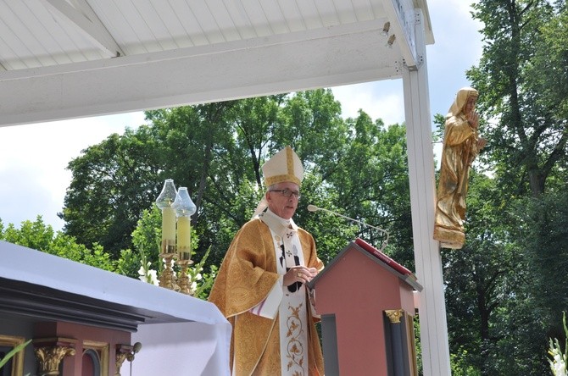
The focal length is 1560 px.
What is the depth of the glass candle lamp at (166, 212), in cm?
630.1
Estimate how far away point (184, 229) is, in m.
6.387
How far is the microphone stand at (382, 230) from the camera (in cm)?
746.1
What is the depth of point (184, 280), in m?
6.332
